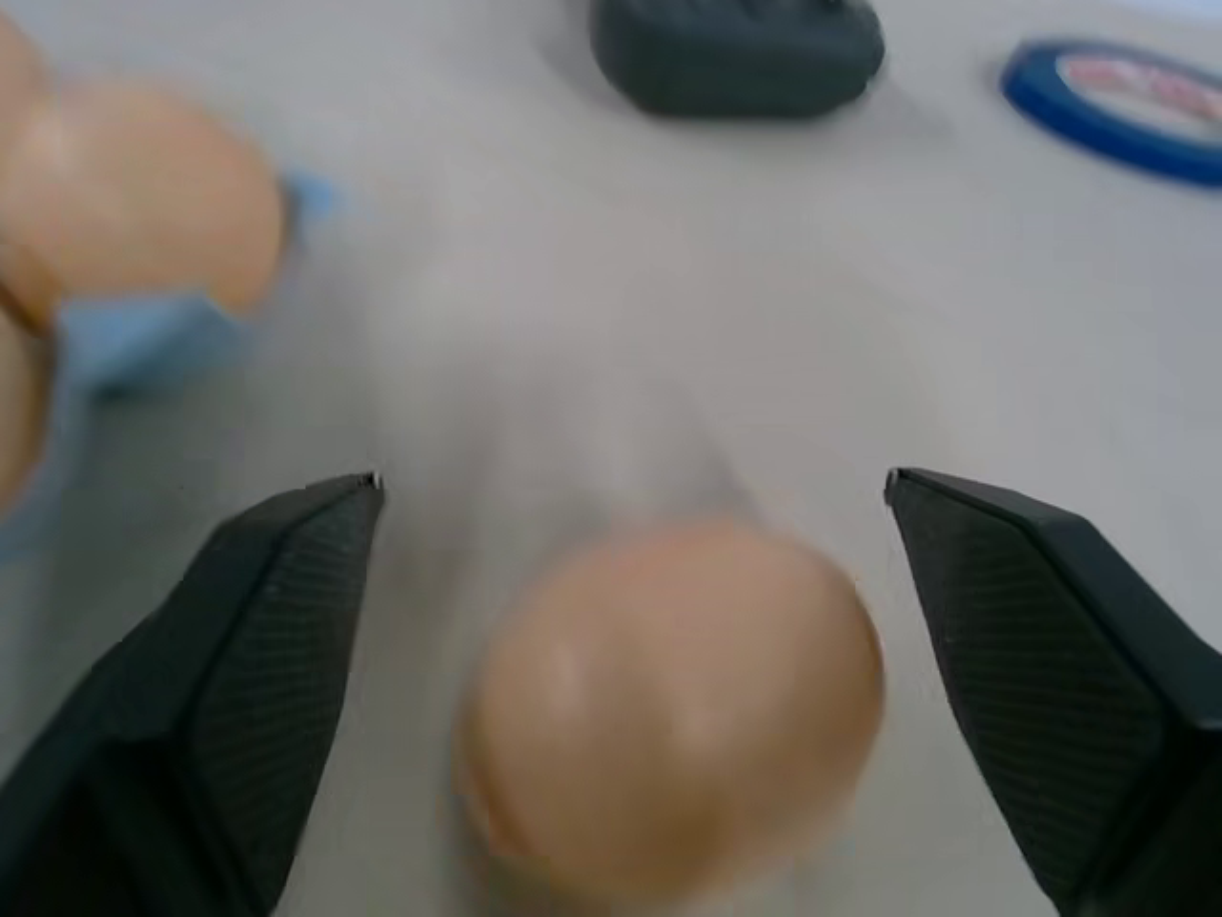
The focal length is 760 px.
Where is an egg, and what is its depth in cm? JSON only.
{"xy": [673, 711], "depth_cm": 8.1}
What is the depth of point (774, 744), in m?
0.084
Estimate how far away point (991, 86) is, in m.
0.344
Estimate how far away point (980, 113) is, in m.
0.323
